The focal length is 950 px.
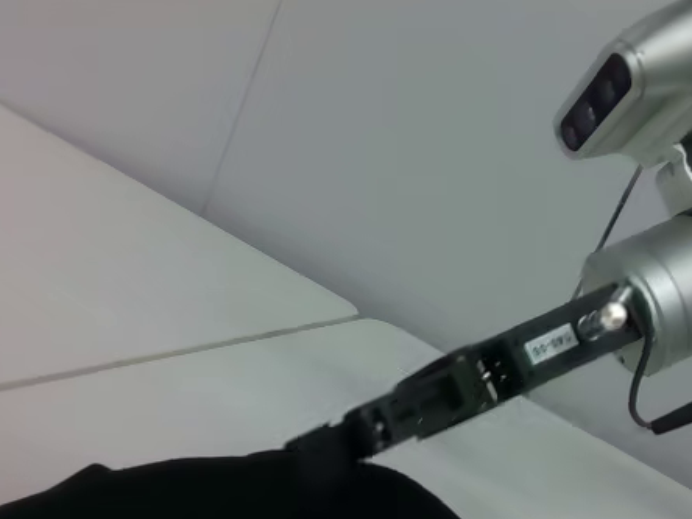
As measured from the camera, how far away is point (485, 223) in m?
0.857

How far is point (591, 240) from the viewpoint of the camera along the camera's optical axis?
32.31 inches

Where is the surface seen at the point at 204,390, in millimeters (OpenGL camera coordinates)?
(-85, -79, -571)

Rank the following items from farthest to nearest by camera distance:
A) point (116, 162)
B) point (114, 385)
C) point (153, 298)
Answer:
point (116, 162) → point (153, 298) → point (114, 385)

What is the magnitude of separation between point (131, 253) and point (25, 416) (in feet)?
1.001

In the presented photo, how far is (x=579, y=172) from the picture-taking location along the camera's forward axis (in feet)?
2.698

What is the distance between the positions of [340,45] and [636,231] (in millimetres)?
324

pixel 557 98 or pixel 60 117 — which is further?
pixel 60 117

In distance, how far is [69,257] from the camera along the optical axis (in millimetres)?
690

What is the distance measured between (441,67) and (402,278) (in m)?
0.195

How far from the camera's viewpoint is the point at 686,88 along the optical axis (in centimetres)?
42.7

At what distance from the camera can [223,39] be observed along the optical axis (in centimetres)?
95.4

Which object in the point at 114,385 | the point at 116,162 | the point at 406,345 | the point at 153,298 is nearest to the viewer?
the point at 114,385

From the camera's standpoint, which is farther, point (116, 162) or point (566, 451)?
point (116, 162)

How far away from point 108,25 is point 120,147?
123 millimetres

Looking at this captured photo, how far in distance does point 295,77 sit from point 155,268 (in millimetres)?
275

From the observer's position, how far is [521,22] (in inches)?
32.92

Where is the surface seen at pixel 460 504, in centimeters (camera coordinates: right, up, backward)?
(6.9, -14.8, -56.5)

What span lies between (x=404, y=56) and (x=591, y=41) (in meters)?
0.169

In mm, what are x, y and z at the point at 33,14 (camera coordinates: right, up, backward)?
(-327, 256, -1037)

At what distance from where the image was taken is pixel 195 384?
57.6cm

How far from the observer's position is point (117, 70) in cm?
100.2
